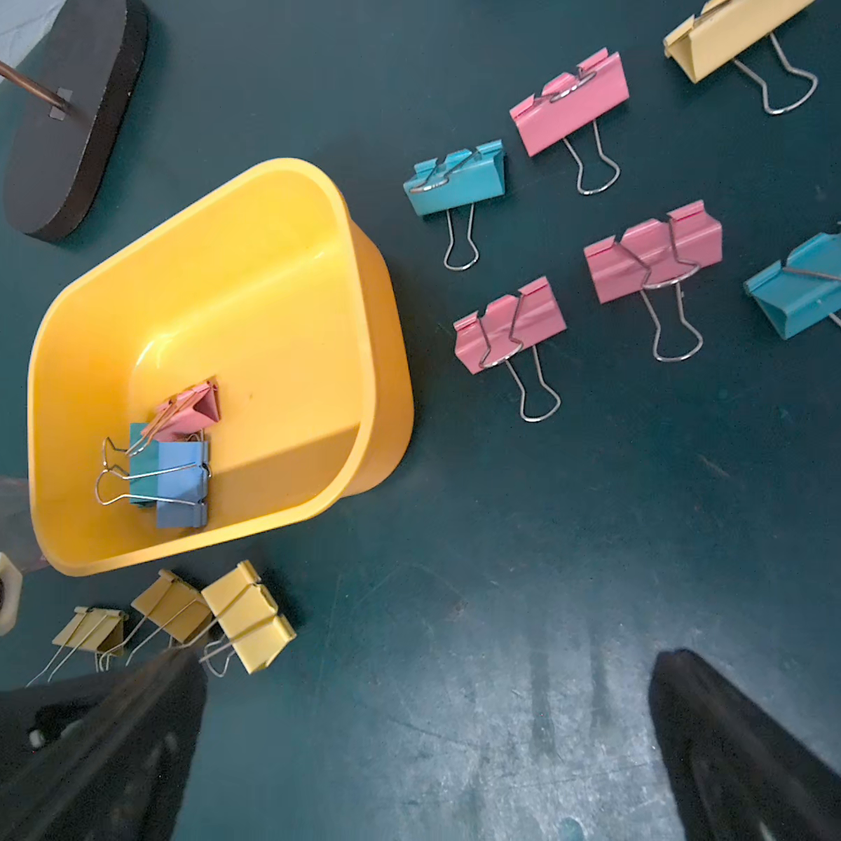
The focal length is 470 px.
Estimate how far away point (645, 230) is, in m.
0.213
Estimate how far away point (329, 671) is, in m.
0.260
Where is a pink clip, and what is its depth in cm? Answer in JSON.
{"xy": [578, 97], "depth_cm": 23.1}
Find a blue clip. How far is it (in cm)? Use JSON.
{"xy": [466, 179], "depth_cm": 24.7}
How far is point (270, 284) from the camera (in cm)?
31.1
